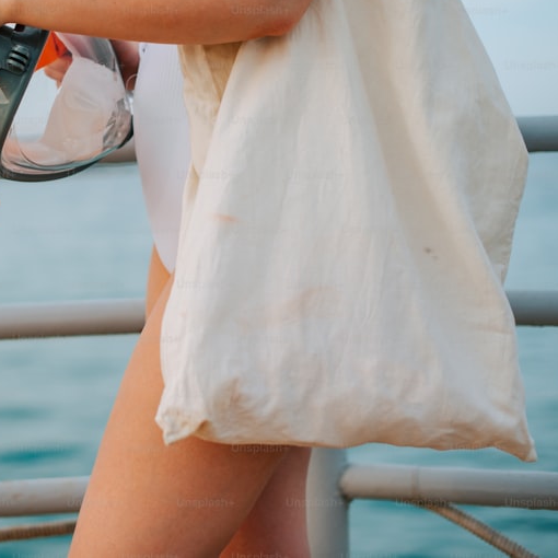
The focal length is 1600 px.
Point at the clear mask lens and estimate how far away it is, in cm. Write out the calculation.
Position in the image: (70, 115)
Endpoints: (20, 178), (116, 57)
Size in pixels = √((116 - 20)² + (178 - 57)²) = 154 px
Actual size ≈ 13.8 cm
Depth = focal length × actual size / size in pixels = 1600 × 13.8 / 154 = 143.4 cm
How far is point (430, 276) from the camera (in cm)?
113.2
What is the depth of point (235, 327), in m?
1.088
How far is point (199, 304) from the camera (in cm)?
108.8
